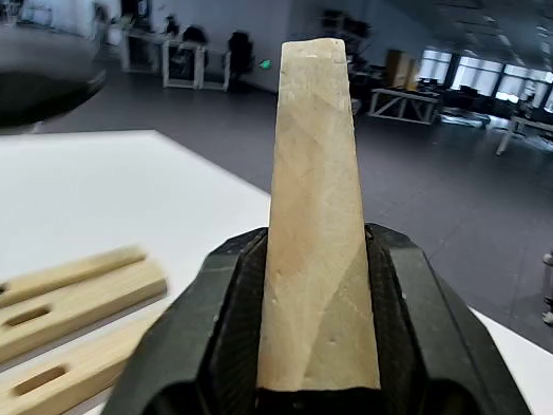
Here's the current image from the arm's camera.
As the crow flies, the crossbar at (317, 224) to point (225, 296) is 3.6 cm.
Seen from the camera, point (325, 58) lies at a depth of 12.4 cm.
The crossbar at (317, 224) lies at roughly 9.0 cm from the camera.
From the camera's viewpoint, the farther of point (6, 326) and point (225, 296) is point (6, 326).
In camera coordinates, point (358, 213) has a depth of 9.1 cm.
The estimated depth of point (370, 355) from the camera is 7.1 cm.
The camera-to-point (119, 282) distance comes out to 35.4 cm.
